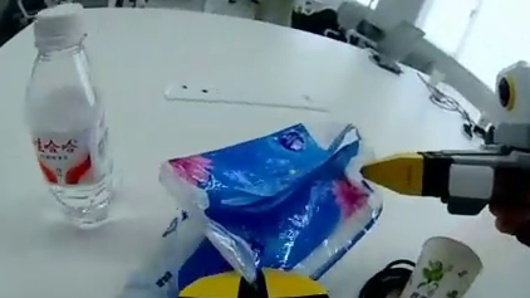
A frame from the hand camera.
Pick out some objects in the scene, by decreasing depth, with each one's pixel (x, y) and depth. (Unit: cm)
- white office chair: [351, 14], 239.3 cm
- white office chair: [398, 42], 169.3 cm
- white power strip: [185, 92], 39.8 cm
- clear plastic water bottle: [65, 116], 12.7 cm

